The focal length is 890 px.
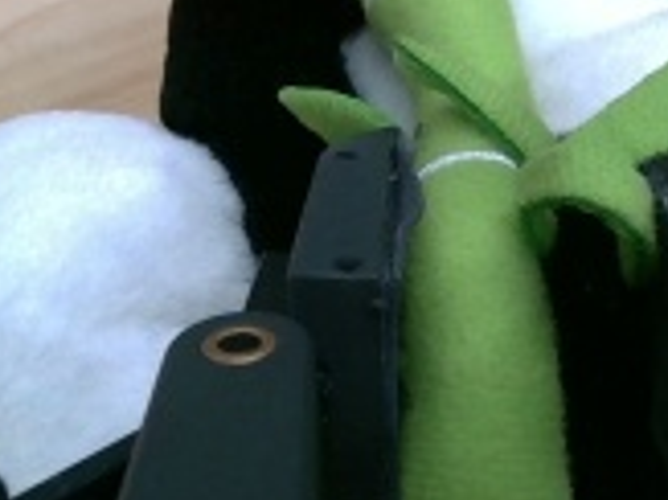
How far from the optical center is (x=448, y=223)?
0.294ft

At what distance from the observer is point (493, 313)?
0.084 metres

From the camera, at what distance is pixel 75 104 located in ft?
0.842

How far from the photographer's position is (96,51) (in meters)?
0.265

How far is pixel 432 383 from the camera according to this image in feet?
0.270

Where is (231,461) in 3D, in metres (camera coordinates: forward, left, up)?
(0.062, 0.007, -0.014)

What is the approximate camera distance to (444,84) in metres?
0.098

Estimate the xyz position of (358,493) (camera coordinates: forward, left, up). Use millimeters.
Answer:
(78, -2, -21)

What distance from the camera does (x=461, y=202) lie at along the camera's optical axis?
91mm

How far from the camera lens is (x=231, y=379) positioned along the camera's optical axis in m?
0.070

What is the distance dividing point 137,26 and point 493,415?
22.1 centimetres

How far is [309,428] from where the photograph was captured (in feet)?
0.212

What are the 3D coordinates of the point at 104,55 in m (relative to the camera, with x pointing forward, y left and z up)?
(0.265, 0.067, 0.057)
